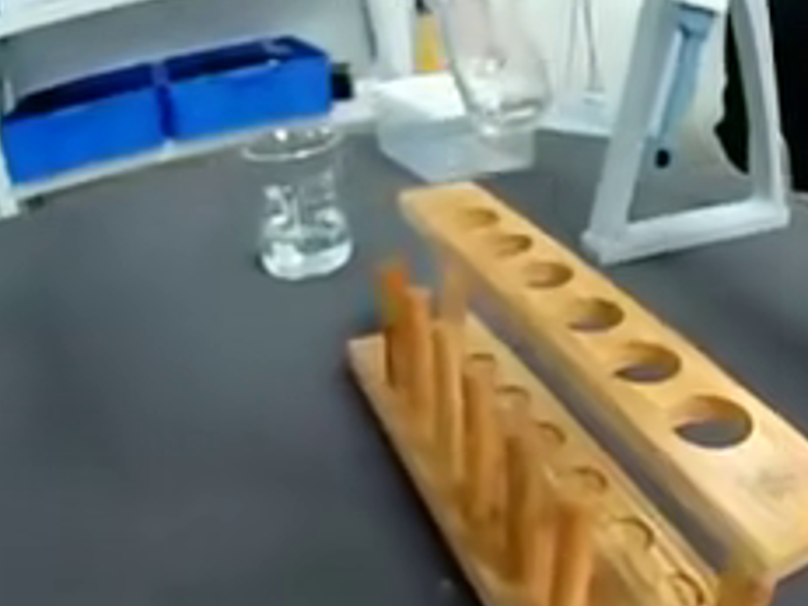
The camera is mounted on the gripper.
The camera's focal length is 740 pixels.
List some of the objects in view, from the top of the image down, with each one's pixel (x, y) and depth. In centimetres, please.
1. blue plastic bin: [264, 82]; 164.9 cm
2. blue plastic bin: [110, 113]; 152.4 cm

